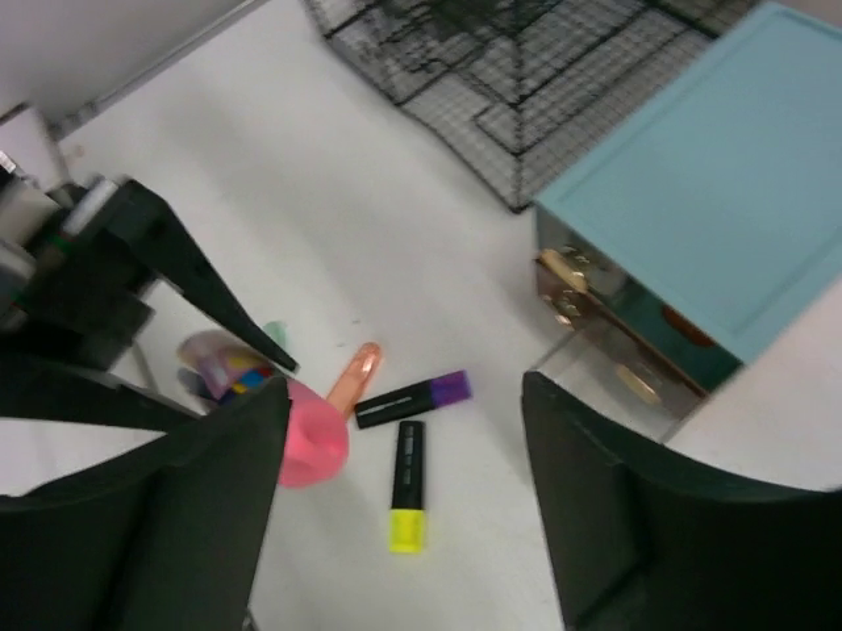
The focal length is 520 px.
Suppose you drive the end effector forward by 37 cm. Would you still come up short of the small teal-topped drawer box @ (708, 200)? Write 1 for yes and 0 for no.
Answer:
0
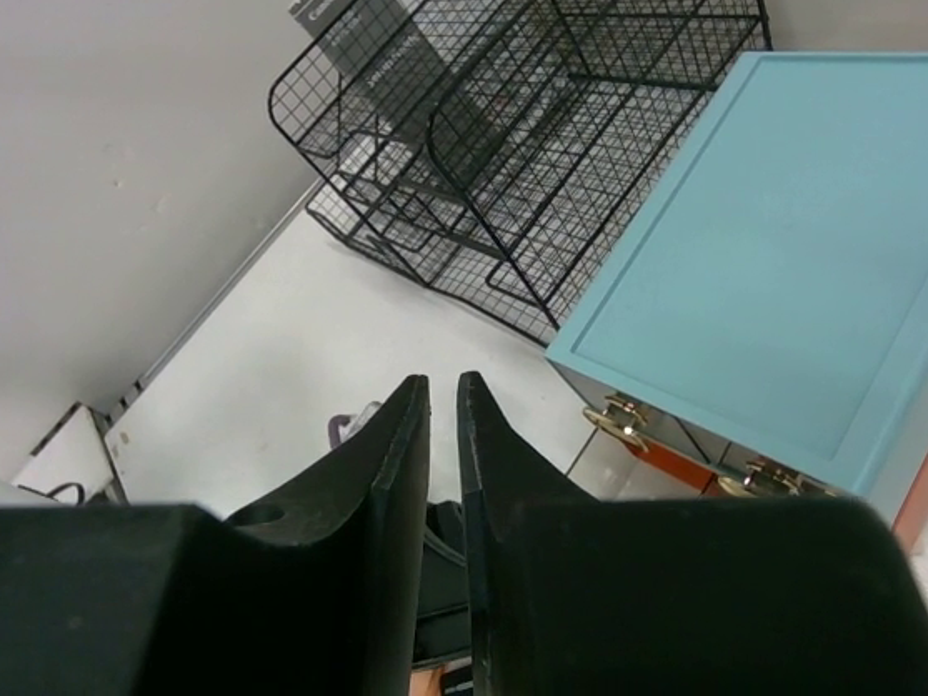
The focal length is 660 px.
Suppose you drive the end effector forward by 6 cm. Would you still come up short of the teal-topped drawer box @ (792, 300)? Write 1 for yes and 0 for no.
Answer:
1
